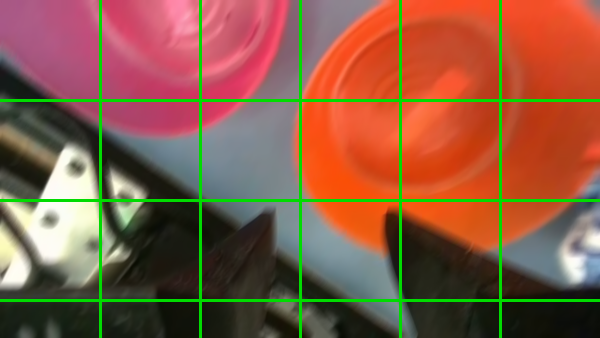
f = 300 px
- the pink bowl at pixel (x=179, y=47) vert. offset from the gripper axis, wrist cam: up by 2.5 inches
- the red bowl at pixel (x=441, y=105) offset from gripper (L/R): right by 2.3 inches
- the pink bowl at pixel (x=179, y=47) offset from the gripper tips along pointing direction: 2.6 inches
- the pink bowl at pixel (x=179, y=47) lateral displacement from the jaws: left by 2.8 inches
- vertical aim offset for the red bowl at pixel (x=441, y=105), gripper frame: up by 1.4 inches
